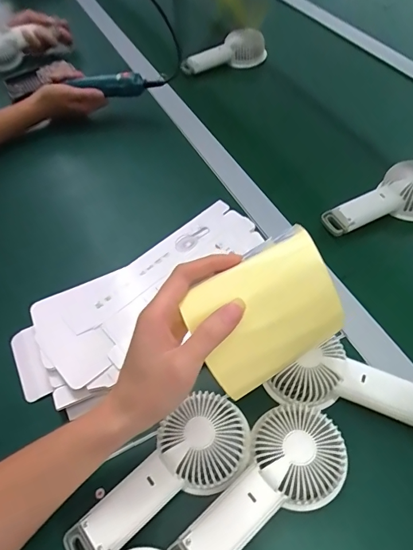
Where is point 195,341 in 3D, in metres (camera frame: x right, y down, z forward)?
(-0.008, 0.048, 0.288)

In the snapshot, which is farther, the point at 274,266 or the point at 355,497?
the point at 355,497

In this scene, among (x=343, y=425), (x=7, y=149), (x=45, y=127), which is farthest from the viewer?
(x=45, y=127)

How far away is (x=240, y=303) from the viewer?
0.955ft

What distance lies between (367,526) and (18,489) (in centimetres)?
29.5

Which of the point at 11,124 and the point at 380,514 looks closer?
the point at 380,514

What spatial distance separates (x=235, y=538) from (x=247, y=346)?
0.16 m

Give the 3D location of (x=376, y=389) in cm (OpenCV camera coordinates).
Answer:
(16.4, 11.1, 38.3)

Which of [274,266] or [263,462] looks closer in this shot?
[274,266]

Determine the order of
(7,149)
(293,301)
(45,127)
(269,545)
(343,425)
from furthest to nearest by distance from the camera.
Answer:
(45,127), (7,149), (343,425), (269,545), (293,301)

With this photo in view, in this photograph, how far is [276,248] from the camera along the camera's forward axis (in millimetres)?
300

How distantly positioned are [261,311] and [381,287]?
0.809 feet

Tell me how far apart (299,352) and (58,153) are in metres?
0.60

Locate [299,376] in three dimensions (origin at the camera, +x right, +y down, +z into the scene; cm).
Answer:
(9.3, 10.2, 39.6)

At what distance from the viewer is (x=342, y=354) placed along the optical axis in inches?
15.88

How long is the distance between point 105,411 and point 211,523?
13.4cm

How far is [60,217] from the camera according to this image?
0.80 metres

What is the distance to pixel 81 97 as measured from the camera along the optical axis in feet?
2.27

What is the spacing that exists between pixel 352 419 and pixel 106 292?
300mm

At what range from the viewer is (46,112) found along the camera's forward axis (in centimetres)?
72.8

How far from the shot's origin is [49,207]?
2.503 feet

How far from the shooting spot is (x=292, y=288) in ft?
0.96

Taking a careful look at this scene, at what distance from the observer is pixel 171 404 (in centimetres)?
30.1
